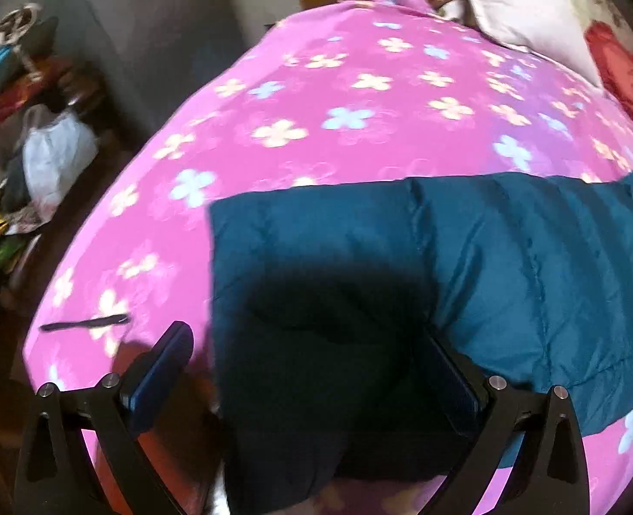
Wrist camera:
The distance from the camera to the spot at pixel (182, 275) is 0.159 meters.
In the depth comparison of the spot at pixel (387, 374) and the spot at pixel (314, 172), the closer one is the spot at pixel (387, 374).
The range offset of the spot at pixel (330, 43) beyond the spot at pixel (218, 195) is 0.045 meters.
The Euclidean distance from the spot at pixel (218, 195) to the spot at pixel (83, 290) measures 0.152 meters.
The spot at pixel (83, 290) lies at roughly 0.164 meters from the camera.
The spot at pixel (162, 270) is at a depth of 0.163 meters.
